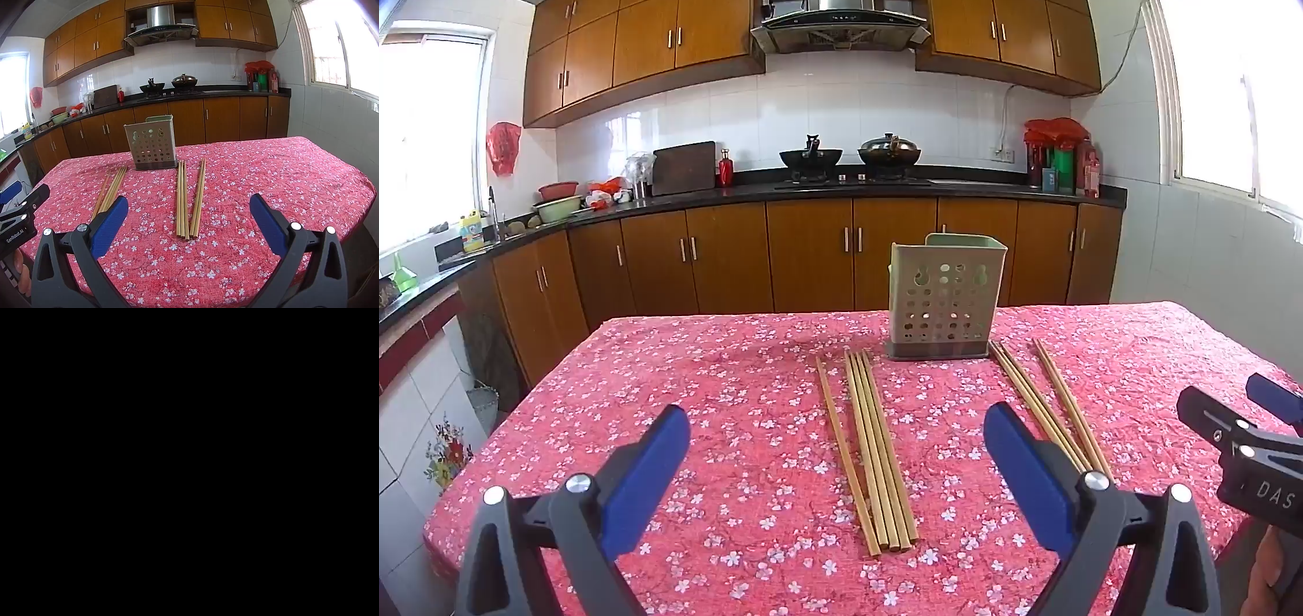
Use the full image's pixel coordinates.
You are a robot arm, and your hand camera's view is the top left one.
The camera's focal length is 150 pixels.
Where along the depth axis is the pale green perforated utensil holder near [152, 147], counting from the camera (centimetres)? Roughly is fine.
38 cm

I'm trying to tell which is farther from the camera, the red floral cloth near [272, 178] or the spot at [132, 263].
The red floral cloth near [272, 178]

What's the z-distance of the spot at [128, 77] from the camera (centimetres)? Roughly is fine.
172 cm

